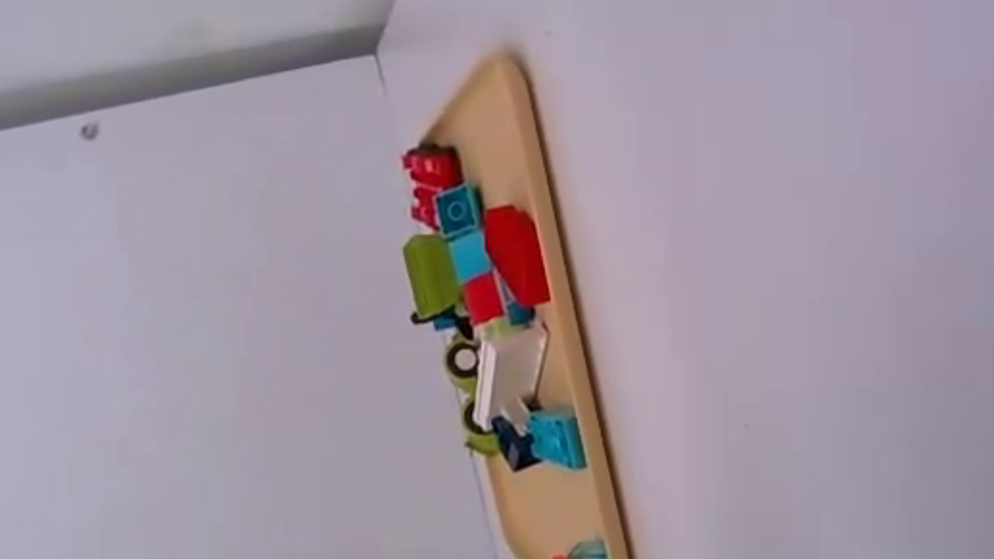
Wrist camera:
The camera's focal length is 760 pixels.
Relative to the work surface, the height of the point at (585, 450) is 1.7 centimeters.
